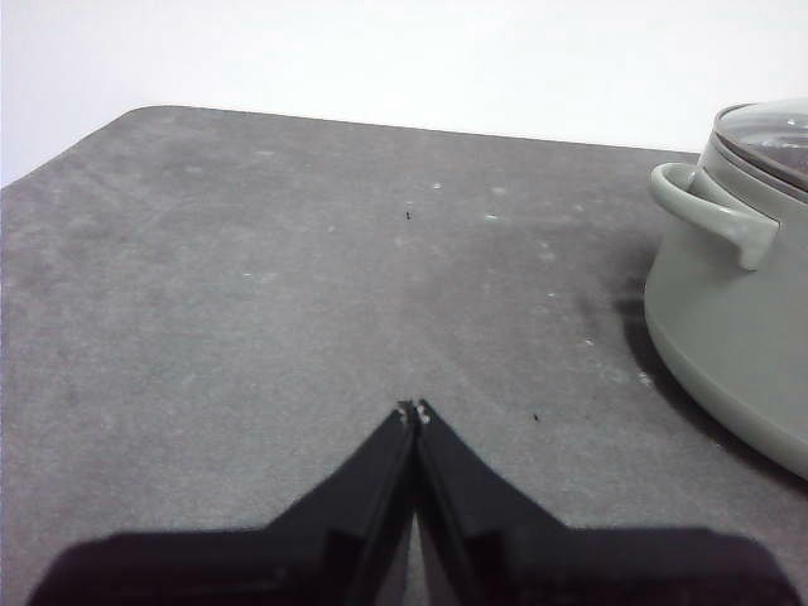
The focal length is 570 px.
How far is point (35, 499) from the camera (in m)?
0.238
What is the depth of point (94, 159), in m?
0.557
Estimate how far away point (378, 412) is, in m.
0.300
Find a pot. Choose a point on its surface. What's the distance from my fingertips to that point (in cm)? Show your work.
Where the fingertips would meet: at (413, 419), depth ≈ 13.3 cm
Pot: at (727, 278), depth ≈ 27.5 cm
Forward = object depth - fingertip depth = 27.5 - 13.3 = 14.2 cm
Right of the fingertips ≈ 15.0 cm
Down from the fingertips ≈ -3.9 cm
Total distance = √(forward² + right² + down²) = √(14.2² + 15.0² + (-3.9)²) = 21.0 cm
